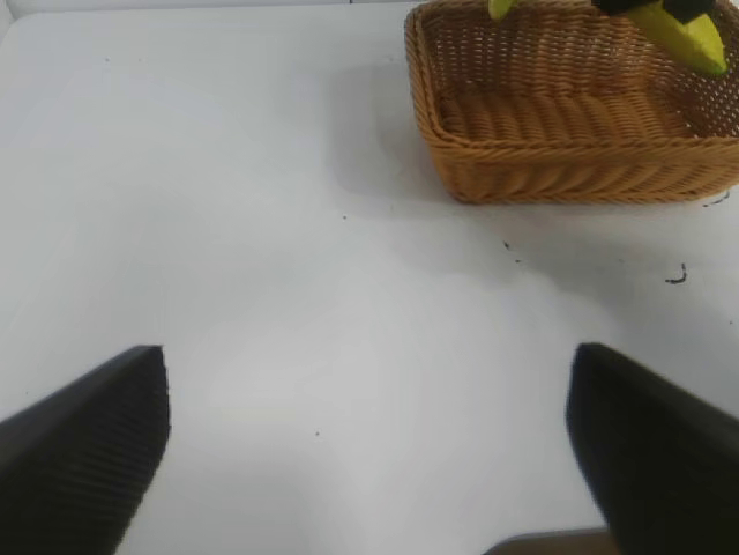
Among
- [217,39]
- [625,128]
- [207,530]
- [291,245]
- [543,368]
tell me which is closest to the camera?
[207,530]

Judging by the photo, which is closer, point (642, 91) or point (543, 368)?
point (543, 368)

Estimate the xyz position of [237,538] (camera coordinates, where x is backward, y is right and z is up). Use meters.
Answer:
(-0.332, -0.077, -0.153)

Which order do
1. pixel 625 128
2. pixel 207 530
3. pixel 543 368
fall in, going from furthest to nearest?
pixel 625 128 > pixel 543 368 > pixel 207 530

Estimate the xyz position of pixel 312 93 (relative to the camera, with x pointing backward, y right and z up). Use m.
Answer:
(-0.591, -0.064, 0.167)

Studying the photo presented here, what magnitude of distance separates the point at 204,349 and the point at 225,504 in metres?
0.106

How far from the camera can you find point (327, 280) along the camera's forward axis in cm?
44.6

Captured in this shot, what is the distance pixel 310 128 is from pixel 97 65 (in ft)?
0.786

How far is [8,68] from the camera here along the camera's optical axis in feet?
1.982

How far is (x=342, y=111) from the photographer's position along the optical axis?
574 millimetres

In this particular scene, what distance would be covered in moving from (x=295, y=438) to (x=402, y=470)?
0.224 feet

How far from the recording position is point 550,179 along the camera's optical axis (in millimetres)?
456

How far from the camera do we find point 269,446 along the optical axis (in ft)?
1.199

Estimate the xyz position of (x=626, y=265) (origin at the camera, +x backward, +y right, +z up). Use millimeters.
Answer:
(-463, 193, -2)

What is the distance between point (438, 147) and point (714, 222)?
9.93 inches

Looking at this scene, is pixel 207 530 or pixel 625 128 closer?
pixel 207 530

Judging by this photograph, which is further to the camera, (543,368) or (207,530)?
(543,368)

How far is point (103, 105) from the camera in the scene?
0.571 metres

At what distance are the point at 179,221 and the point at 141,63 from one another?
0.762 ft

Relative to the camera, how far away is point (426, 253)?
0.464 m

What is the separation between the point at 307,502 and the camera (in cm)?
34.6

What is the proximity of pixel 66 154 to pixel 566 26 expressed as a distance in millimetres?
457

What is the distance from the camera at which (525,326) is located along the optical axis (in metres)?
0.424
